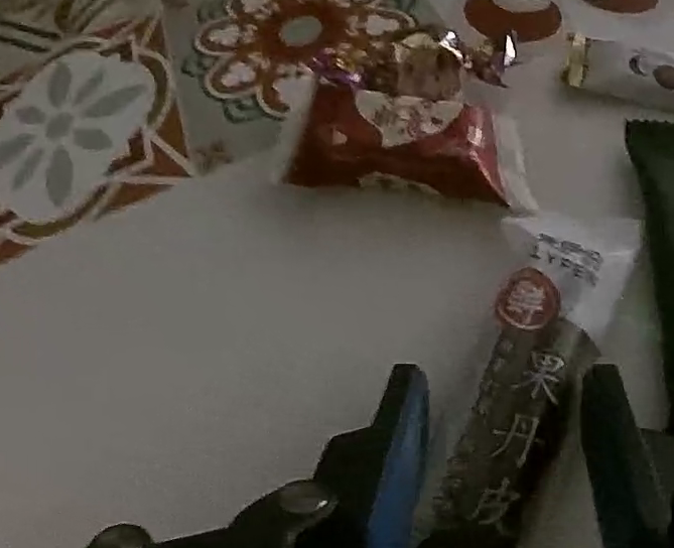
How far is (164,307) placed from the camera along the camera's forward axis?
151 millimetres

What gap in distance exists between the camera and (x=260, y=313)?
146mm

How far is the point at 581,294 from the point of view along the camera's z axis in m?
0.118

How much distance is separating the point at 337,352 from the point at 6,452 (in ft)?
0.299

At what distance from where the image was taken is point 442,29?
0.189 metres

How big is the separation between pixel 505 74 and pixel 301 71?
2.49 inches

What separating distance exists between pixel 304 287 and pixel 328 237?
0.015 m

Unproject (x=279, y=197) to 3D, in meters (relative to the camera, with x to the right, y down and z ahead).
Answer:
(-0.015, -0.020, 0.163)

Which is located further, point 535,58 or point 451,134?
point 535,58

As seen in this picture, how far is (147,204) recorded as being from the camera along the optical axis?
0.555 feet

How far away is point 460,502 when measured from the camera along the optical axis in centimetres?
10.1

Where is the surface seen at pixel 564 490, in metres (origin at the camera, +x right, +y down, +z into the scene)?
(0.043, 0.044, 0.112)

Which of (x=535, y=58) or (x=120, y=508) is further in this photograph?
(x=535, y=58)

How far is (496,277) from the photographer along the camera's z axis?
5.52 inches

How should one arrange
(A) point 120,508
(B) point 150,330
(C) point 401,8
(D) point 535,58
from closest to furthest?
(A) point 120,508 < (B) point 150,330 < (D) point 535,58 < (C) point 401,8

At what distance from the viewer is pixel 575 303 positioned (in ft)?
0.384

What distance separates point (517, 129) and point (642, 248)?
0.163ft

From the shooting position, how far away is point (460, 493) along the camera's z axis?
0.102m

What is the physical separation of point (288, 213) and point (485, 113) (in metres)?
0.056

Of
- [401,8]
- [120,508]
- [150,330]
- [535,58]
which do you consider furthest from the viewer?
[401,8]

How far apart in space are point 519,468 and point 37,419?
4.53 inches

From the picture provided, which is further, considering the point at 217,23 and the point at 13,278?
the point at 217,23

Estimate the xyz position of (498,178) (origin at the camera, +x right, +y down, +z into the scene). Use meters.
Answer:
(0.038, -0.023, 0.143)
